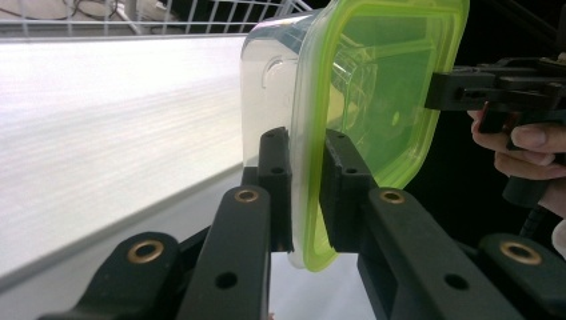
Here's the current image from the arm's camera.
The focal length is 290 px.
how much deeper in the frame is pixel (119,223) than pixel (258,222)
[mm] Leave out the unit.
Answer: 259
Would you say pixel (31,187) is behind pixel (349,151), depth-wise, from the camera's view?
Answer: yes
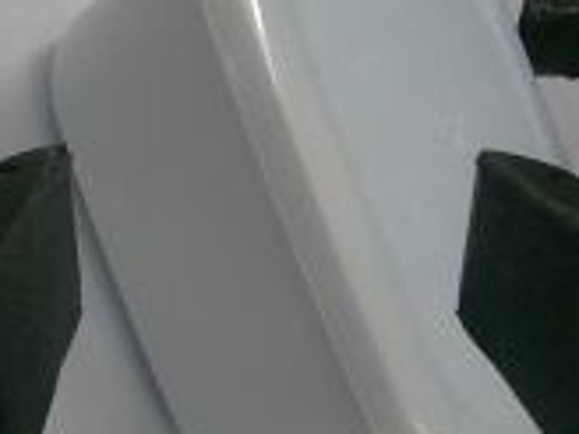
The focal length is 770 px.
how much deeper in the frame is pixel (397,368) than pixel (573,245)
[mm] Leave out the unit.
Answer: 33
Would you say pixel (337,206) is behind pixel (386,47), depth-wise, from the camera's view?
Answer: no
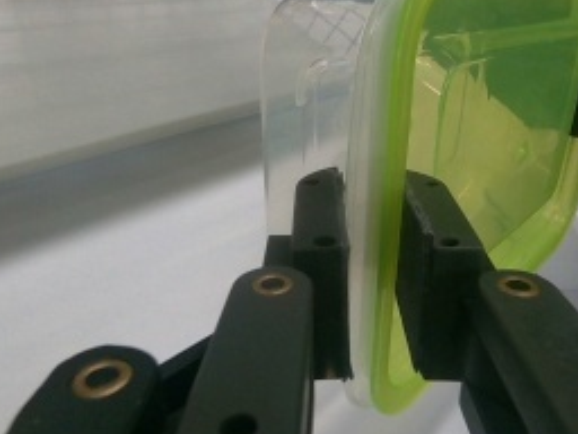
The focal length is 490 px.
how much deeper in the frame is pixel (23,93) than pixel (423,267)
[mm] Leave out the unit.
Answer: 204
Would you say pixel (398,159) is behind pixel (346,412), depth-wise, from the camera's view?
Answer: no
